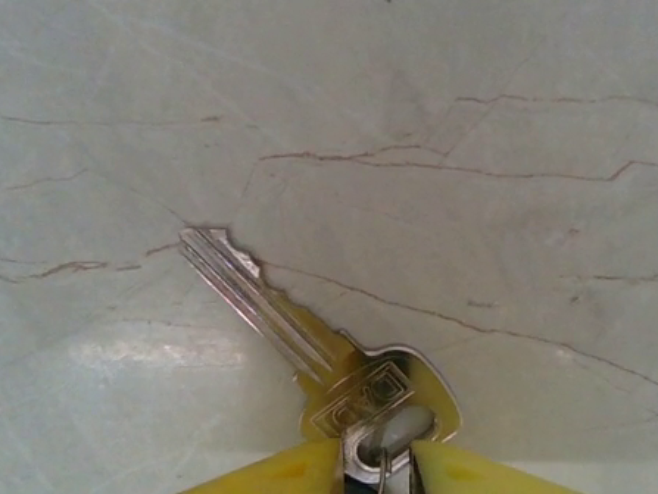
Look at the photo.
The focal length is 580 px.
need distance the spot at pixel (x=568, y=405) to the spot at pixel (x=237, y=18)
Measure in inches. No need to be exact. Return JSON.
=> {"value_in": 3}
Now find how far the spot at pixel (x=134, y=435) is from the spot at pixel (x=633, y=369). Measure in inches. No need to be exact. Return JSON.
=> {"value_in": 3}
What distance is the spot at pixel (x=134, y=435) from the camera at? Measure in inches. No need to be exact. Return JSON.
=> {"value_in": 4}
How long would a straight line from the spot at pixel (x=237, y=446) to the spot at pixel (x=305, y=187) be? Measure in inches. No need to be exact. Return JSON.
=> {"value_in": 2}
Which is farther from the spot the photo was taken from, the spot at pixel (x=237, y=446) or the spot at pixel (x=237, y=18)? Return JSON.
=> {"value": "spot at pixel (x=237, y=446)"}
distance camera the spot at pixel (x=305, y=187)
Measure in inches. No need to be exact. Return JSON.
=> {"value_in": 3}
